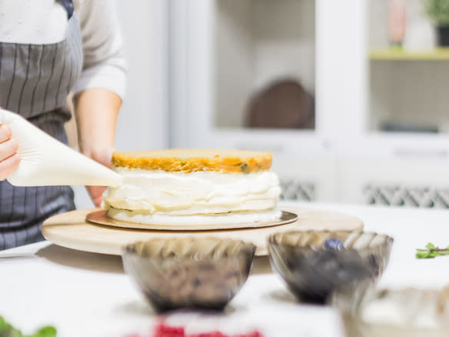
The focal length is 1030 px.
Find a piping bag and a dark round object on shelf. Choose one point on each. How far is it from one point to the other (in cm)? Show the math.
Piping bag: at (40, 151), depth ≈ 108.3 cm
Dark round object on shelf: at (281, 107), depth ≈ 265.1 cm
Offset across the image ≈ 42.1 cm
Depth offset = 265.1 - 108.3 = 156.8 cm
Distance = sqrt(offset across the image^2 + depth offset^2) = sqrt(42.1^2 + 156.8^2) = 162.4 cm
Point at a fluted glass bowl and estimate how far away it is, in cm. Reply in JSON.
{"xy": [188, 271], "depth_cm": 86.0}
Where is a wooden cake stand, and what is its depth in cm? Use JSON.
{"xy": [120, 238], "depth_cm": 108.0}
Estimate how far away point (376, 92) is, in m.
2.504
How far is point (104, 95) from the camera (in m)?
1.526
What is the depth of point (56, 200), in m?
1.428
